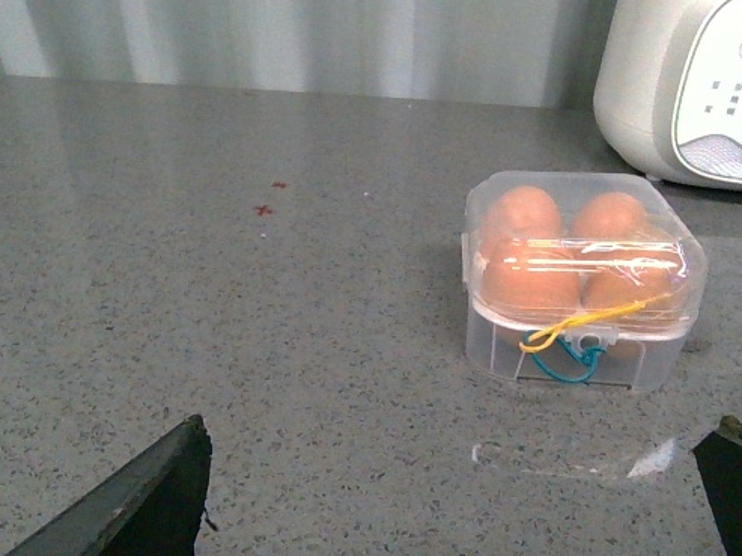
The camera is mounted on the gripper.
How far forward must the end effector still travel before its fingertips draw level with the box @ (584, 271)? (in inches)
5.7 inches
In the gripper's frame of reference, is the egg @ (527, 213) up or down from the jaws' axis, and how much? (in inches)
down 1.3 inches
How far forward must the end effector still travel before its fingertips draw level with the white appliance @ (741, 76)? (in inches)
14.3 inches
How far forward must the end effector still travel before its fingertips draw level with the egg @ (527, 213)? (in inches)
7.7 inches
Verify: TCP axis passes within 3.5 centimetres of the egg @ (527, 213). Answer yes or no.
no
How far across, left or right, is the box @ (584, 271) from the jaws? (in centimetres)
right 6.7 centimetres
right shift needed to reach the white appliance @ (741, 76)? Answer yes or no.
yes
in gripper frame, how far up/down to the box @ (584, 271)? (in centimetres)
down 4.0 centimetres
